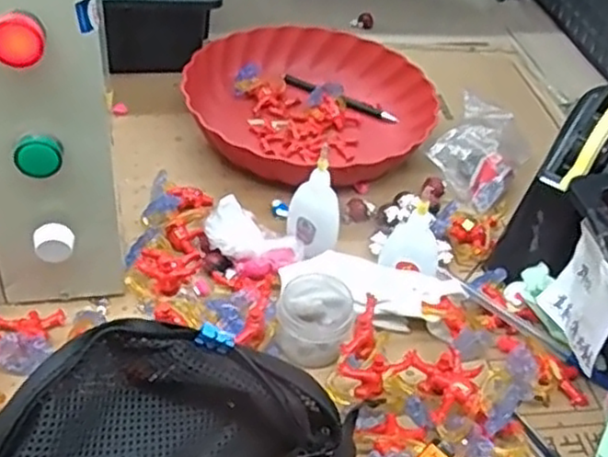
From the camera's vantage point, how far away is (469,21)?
1.00m

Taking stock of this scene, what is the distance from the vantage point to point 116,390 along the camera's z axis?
14.60 inches

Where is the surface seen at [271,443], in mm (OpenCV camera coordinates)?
(-20, 132, 434)

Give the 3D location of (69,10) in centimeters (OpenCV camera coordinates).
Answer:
(-12.7, -11.8, 38.9)

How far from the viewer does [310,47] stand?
2.672ft

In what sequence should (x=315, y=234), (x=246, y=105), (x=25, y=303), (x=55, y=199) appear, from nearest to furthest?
(x=55, y=199)
(x=25, y=303)
(x=315, y=234)
(x=246, y=105)

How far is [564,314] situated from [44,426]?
0.38m

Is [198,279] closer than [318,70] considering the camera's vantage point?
Yes

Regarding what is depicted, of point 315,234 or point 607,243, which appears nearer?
point 607,243

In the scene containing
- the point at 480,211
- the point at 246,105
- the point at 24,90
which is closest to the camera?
the point at 24,90

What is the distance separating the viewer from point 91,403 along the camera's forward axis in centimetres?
36.2

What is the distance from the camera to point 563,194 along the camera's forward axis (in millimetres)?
545

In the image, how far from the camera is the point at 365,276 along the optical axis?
0.56 m

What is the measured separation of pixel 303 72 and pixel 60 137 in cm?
42.2

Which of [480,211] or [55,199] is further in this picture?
[480,211]

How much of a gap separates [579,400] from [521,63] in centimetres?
53.1

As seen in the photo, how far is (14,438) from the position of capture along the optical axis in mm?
343

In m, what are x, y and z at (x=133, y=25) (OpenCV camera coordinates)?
(-0.175, -0.208, 0.736)

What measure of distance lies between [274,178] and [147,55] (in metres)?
0.23

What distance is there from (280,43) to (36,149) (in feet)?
1.41

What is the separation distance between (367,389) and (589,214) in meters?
0.20

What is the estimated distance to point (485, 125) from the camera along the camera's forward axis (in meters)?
0.71

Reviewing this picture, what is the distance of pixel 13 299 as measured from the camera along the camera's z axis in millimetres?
526
